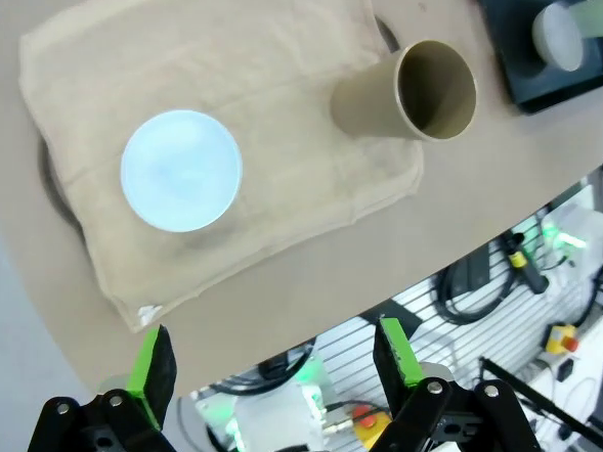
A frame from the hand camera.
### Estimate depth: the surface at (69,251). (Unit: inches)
about 14.5 in

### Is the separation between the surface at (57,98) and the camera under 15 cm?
no

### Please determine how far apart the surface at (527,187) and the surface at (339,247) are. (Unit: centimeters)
about 34.3 cm

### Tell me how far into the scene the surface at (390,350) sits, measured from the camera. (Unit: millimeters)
about 120 mm

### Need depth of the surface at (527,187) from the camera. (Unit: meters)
about 0.529 m

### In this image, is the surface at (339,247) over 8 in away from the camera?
yes

